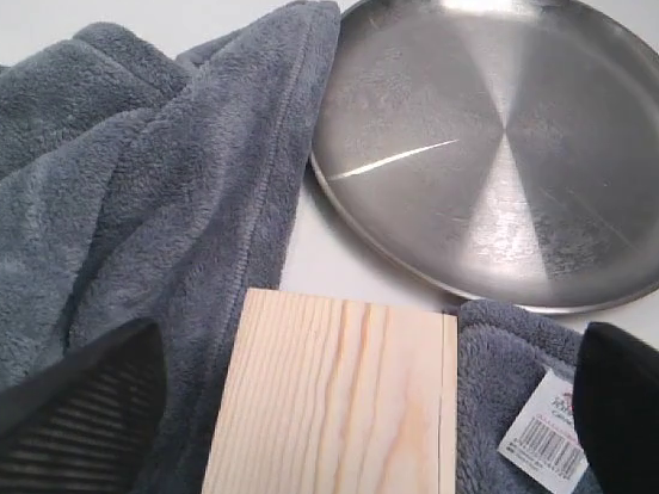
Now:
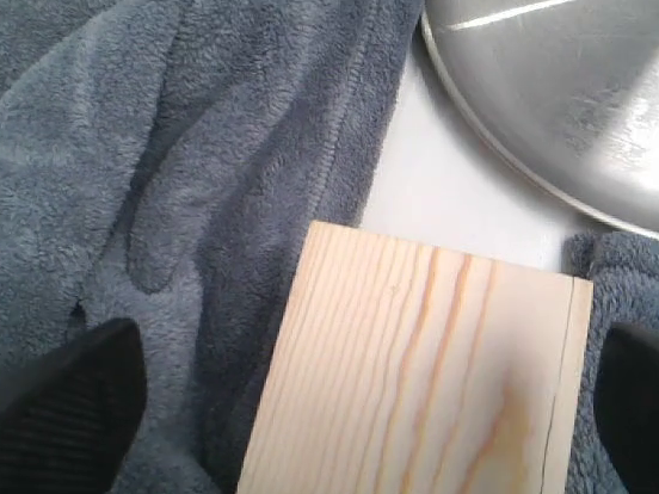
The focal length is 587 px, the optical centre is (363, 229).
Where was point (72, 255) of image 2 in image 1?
[23, 346]
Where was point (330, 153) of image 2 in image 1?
[243, 259]
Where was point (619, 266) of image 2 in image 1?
[475, 323]
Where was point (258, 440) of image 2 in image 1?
[215, 461]
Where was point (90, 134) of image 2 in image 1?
[41, 245]
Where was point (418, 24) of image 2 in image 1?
[308, 161]
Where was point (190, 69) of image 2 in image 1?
[125, 195]
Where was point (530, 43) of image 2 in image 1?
[392, 175]
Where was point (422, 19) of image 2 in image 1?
[311, 157]
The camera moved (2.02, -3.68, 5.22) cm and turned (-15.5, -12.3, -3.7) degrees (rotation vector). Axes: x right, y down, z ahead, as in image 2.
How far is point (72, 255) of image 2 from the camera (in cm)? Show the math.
Same point in image 1: (23, 346)
Lens distortion: small
Without the rotation = (23, 346) rotated by (15.5, 12.3, 3.7) degrees = (177, 166)
Shift in x = 177 - 72 = 105 px
Pixels from centre = 177 - 363 = -186 px
Depth = (focal length · move right - pixels from centre · move ahead) / shift = (587 · 2.02 - (-186) · 5.22) / 105 = (1185.74 - (-970.92)) / 105 = 2156.66 / 105 = 20.5 cm
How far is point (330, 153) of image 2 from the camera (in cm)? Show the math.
Same point in image 1: (243, 259)
Lens distortion: small
Without the rotation = (243, 259) rotated by (15.5, 12.3, 3.7) degrees = (374, 95)
Shift in y = 95 - 153 = -58 px
Pixels from centre = 95 - 229 = -134 px
Depth = (focal length · move down - pixels from centre · move ahead) / shift = (587 · (-3.68) - (-134) · 5.22) / (-58) = (-2160.16 - (-699.48)) / (-58) = -1460.68 / (-58) = 25.2 cm
